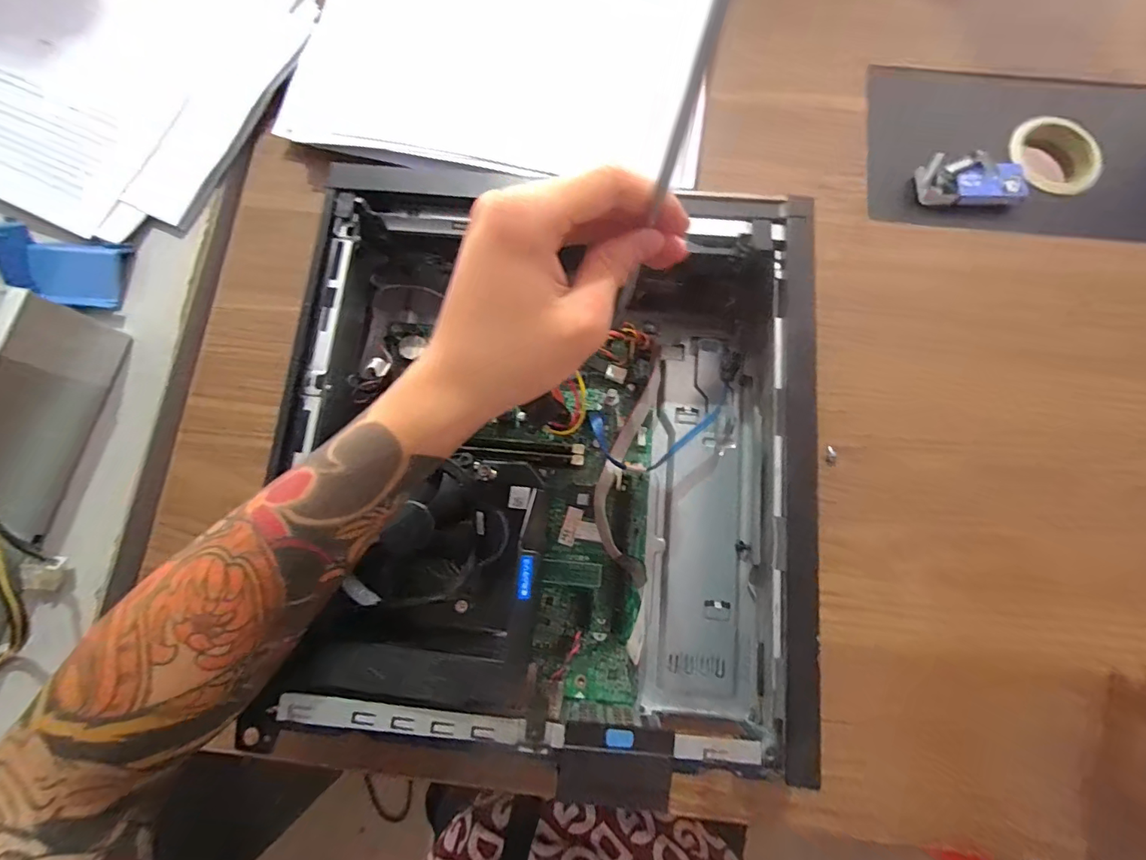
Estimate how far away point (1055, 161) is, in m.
0.395
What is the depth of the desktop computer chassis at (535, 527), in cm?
30.6
